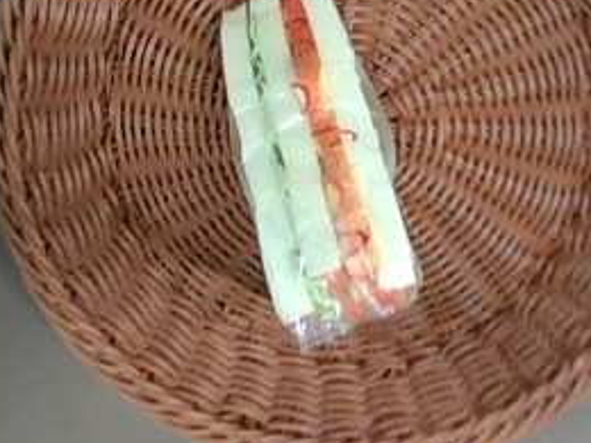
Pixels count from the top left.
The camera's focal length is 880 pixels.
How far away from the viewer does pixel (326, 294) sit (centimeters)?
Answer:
It's 29.7 cm away.
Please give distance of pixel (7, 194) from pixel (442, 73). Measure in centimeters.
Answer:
approx 18.8 cm
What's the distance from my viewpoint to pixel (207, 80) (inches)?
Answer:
Depth: 15.2 in.
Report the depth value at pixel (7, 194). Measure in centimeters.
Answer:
It's 36.0 cm away.
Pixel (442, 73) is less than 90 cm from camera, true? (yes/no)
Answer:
Yes.
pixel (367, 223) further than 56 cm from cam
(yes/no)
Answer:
No.
